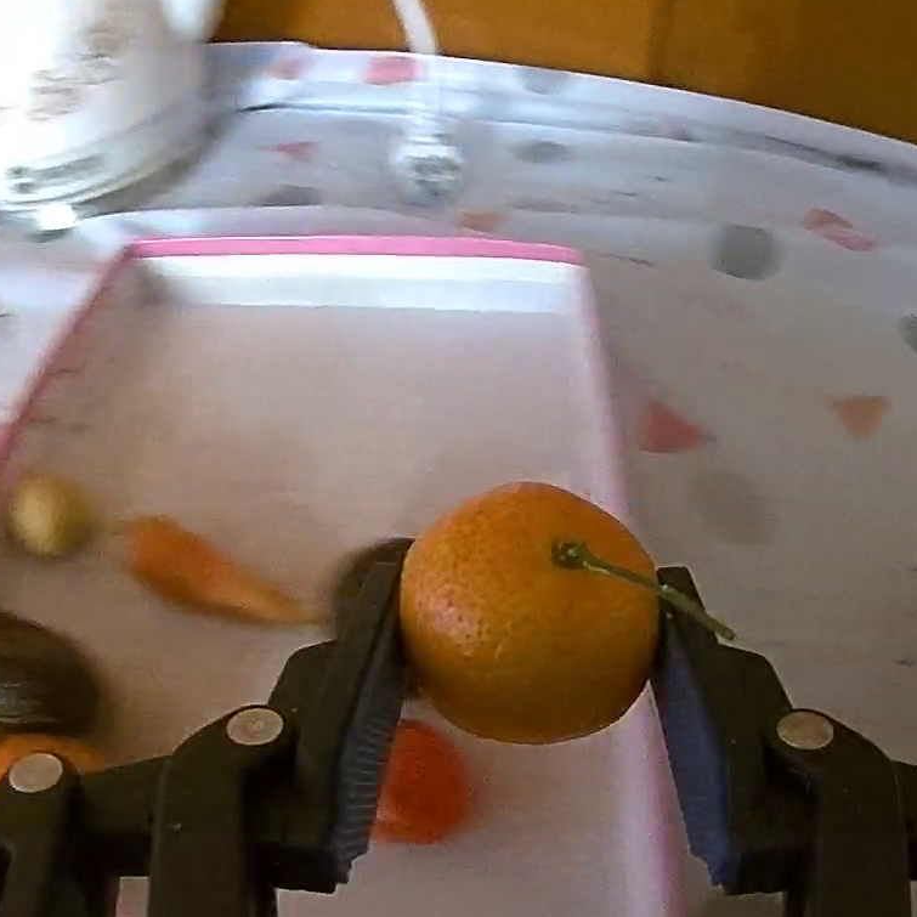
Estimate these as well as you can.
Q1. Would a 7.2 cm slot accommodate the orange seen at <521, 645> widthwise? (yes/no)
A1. yes

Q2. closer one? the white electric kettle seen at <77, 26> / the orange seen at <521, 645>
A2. orange

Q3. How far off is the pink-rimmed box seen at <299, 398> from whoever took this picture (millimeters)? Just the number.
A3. 252

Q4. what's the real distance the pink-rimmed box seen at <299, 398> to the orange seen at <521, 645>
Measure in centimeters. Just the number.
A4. 18.0

